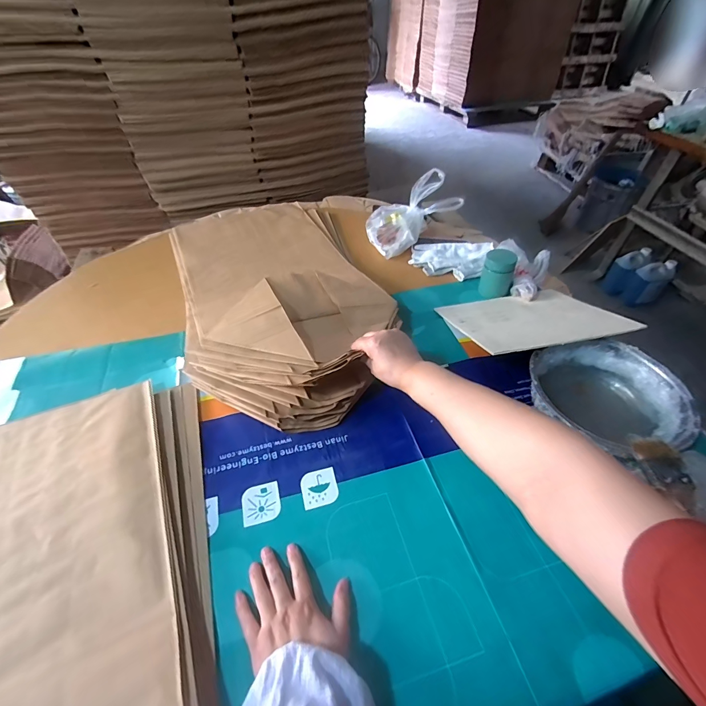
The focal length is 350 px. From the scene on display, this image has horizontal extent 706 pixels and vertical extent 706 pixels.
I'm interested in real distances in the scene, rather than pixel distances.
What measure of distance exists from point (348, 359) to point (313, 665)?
339mm

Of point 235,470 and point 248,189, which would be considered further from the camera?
point 248,189

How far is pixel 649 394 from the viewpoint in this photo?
1.845ft

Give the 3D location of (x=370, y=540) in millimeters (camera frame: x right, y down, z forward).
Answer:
(23, 240, 451)

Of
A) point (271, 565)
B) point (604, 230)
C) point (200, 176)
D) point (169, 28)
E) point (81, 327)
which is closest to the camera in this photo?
point (271, 565)

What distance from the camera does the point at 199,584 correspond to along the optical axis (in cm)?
41.0

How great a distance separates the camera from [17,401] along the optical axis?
1.931ft

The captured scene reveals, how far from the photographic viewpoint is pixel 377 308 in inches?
26.16

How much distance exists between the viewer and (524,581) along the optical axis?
0.416 m

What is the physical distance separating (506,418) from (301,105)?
47.52 inches

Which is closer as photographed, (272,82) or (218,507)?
(218,507)

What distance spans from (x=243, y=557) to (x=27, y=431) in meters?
0.381

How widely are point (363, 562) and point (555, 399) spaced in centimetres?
42.0

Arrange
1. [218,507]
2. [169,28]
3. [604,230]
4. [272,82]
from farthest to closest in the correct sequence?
1. [604,230]
2. [272,82]
3. [169,28]
4. [218,507]

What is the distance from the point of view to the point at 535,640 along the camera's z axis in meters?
0.381

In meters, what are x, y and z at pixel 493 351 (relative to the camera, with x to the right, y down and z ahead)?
(0.223, -0.002, 0.563)

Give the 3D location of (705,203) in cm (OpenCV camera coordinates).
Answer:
(141.2, -59.7, 141.3)

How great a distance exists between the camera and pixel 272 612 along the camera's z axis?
381mm

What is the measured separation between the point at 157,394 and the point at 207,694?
406 mm

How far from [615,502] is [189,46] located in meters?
1.324

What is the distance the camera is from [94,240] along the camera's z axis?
1.265 meters

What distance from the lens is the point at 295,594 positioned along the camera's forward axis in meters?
0.393

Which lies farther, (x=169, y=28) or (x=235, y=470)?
(x=169, y=28)
